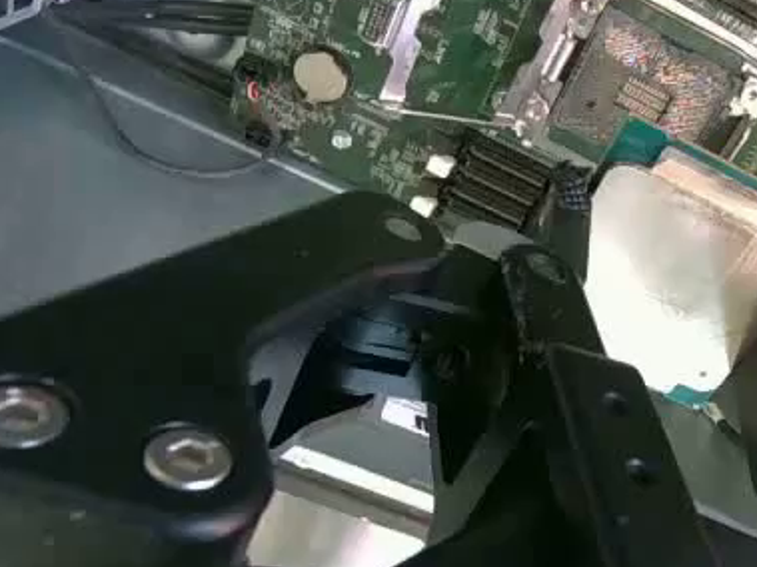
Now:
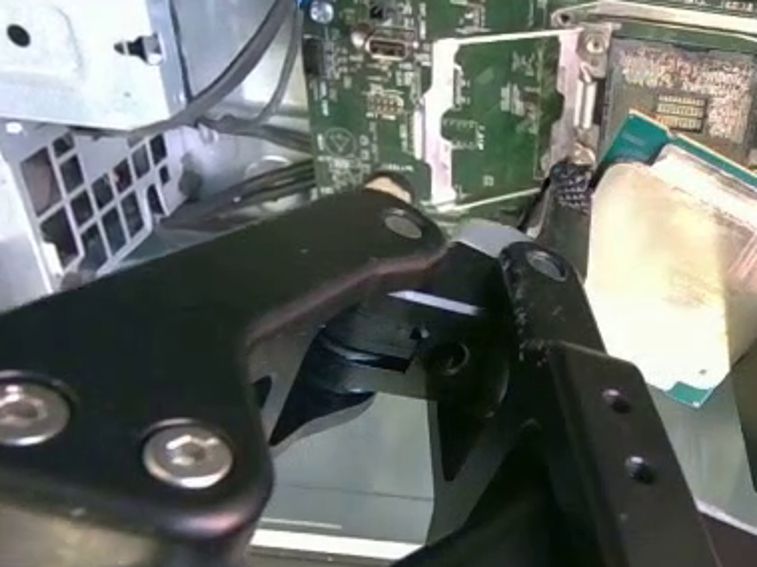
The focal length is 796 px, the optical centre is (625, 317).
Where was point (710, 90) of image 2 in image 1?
[678, 89]
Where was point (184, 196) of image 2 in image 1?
out of view
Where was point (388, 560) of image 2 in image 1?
hidden
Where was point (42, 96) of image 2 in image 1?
out of view
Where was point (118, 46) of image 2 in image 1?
out of view
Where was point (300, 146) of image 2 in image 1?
out of view
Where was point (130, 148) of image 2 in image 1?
out of view
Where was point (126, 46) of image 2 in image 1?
out of view
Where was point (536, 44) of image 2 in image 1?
out of view
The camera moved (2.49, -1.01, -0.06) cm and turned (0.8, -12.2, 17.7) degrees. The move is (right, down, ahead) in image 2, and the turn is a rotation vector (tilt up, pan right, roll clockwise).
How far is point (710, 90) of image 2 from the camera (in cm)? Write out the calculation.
Match in image 1: (678, 89)
Lens distortion: small
Without the rotation = (678, 89) rotated by (-0.8, 12.2, -17.7) degrees = (777, 63)
Shift in x = 777 − 710 = 67 px
Pixels from centre = 777 − 625 = 152 px
Depth = (focal length × move right − pixels from centre × move ahead) / shift = (796 × 2.49 − 152 × (-0.06)) / 67 = (1982.04 − (-9.12)) / 67 = 1991.16 / 67 = 29.7 cm
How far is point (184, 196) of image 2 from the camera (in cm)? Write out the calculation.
Match in image 1: out of view, so can't triangulate
Depth by eye ≈ 34.0 cm
